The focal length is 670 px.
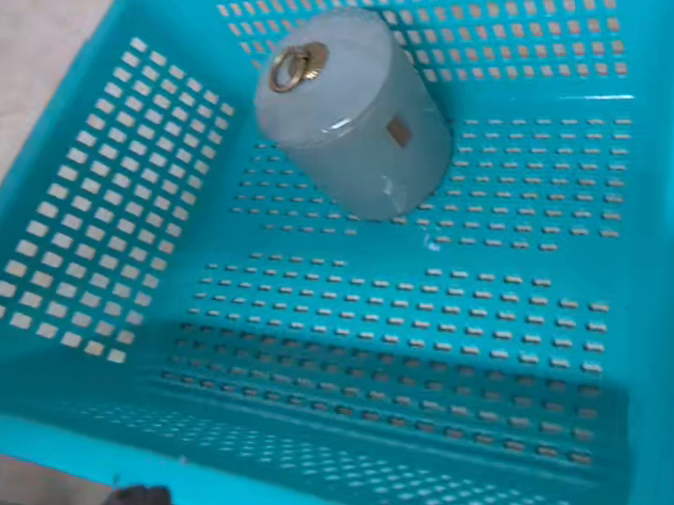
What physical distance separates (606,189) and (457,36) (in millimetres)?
116

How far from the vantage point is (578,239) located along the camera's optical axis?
13.19 inches

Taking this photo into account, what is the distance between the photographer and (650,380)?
0.195 metres

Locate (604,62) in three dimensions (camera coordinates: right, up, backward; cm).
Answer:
(14.7, 9.6, -33.6)

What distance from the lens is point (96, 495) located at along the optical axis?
42.4 centimetres

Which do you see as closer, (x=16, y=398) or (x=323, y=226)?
(x=16, y=398)

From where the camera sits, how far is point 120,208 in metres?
0.442

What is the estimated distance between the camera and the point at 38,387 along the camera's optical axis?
398 millimetres

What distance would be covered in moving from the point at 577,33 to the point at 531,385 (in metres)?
0.171

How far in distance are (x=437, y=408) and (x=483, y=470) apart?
4.1 centimetres

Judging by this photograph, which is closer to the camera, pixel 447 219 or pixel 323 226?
pixel 447 219

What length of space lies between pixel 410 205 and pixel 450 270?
0.044 m

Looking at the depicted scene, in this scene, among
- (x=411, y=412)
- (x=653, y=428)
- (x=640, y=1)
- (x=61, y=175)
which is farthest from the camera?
(x=61, y=175)

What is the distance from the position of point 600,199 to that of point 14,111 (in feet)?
1.804

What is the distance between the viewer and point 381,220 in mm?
401

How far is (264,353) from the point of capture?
409 millimetres

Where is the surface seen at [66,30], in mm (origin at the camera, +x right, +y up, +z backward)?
(-252, 204, -692)

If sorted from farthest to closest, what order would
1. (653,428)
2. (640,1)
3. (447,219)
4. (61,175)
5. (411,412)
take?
1. (61,175)
2. (447,219)
3. (411,412)
4. (640,1)
5. (653,428)

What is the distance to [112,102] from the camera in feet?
1.430

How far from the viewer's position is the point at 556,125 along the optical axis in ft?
1.211

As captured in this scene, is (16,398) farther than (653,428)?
Yes

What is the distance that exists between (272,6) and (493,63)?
139 millimetres

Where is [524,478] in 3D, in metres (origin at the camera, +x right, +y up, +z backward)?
(0.085, -0.092, -0.300)
